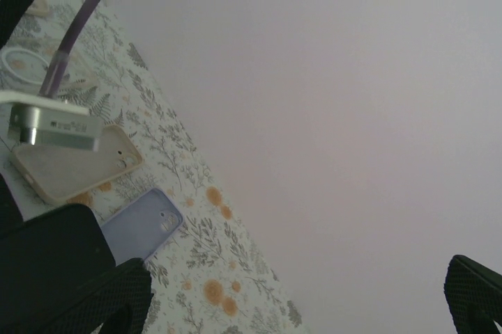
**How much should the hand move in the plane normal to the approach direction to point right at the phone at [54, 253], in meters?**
The sideways and vertical offset from the gripper's axis to the phone at [54, 253] is 0.198 m left and 0.091 m down.

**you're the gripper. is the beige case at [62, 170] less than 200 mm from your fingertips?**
nope

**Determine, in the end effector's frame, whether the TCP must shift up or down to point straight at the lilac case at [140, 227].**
In the gripper's frame, the vertical direction toward the lilac case at [140, 227] is down.

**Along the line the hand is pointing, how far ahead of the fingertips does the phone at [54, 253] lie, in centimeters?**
Around 10.9 cm forward.

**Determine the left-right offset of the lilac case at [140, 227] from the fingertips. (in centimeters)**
Estimate: 22.9 cm left.

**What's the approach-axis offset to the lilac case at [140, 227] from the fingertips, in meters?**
I'd say 0.269 m.

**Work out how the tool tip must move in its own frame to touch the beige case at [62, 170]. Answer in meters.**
Go 0.298 m left, 0.088 m down and 0.253 m forward.

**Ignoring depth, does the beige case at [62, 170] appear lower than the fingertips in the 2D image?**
Nope.

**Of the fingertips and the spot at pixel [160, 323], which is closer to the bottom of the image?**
The spot at pixel [160, 323] is closer to the bottom edge than the fingertips.

